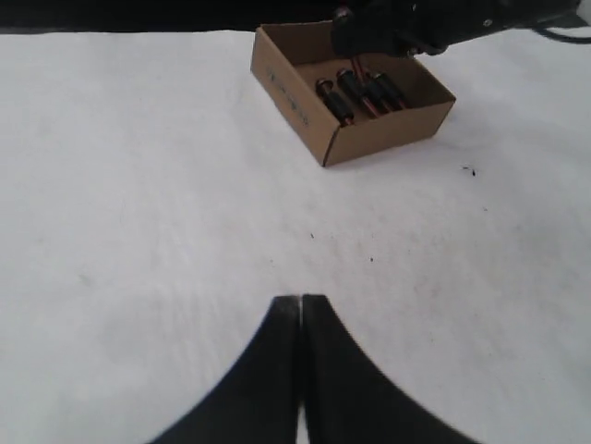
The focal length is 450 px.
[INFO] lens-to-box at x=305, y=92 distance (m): 0.412
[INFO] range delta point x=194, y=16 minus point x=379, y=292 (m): 0.200
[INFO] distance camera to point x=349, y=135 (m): 0.404
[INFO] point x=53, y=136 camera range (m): 0.377
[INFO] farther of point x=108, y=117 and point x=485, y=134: point x=485, y=134
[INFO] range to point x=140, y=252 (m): 0.326
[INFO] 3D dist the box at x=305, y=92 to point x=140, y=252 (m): 0.199
